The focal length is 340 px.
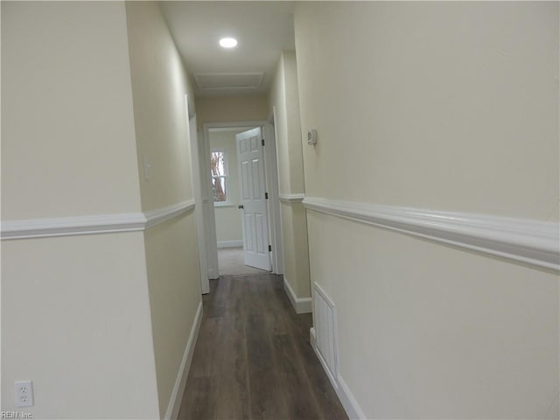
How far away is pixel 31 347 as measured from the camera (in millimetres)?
1396

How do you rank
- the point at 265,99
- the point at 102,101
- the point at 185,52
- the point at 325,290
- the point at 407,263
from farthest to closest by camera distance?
the point at 265,99
the point at 185,52
the point at 325,290
the point at 102,101
the point at 407,263

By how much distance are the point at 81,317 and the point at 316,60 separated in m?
1.67

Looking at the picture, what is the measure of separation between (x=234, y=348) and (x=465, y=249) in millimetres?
2132

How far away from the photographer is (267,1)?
2189 millimetres

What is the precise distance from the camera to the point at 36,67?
1.34 meters

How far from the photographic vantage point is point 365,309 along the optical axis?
4.56 feet

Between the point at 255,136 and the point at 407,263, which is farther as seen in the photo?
the point at 255,136

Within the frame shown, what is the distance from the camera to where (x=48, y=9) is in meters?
1.33

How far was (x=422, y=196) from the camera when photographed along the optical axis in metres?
0.93

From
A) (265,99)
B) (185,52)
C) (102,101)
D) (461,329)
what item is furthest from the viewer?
(265,99)

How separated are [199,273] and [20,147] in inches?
86.7

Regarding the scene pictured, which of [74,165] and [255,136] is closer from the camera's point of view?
[74,165]

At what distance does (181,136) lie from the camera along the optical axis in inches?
107

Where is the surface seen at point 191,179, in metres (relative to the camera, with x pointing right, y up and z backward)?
(-0.83, 0.28, -3.17)

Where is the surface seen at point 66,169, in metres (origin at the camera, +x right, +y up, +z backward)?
(-0.86, 0.17, -1.37)

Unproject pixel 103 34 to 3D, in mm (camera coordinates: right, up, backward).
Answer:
(-710, 706, -1362)

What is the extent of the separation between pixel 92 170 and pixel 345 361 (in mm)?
1461

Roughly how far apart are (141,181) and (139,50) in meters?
0.63

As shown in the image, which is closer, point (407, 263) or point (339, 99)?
point (407, 263)

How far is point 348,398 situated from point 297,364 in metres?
0.64

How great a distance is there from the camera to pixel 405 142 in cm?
99

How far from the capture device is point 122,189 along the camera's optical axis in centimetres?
140
